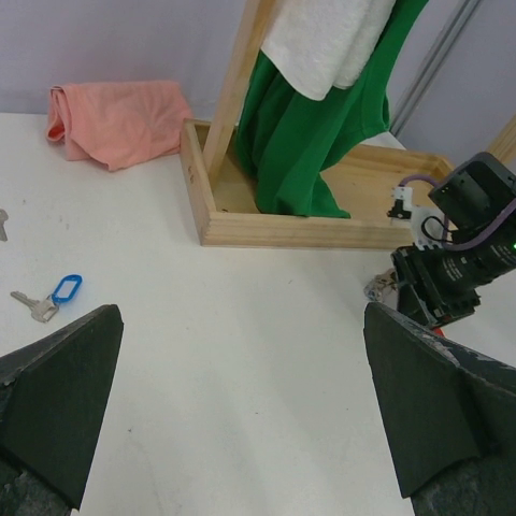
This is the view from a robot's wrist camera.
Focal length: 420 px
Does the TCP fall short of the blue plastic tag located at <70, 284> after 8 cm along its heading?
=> yep
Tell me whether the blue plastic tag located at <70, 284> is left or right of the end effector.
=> left
